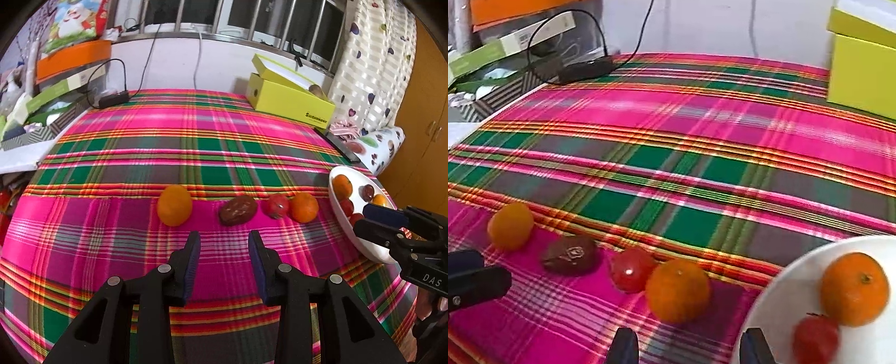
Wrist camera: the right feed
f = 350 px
- How far is the spot at pixel (654, 237) located from the spot at pixel (513, 52), in cm? Leave out the unit.
= 45.0
- Relative to the camera, is the spot at pixel (682, 310) farther off than the spot at pixel (891, 53)?
= no
- At what distance from the camera does the spot at pixel (506, 266) appear, in cm? Leave out the unit.
= 23.5
- Please report the distance between the lens and the spot at pixel (492, 148). Report lengths in cm. Leave out the unit.
= 40.8
- Is the spot at pixel (863, 203) less than 36 cm away from where the picture was taken?
= yes
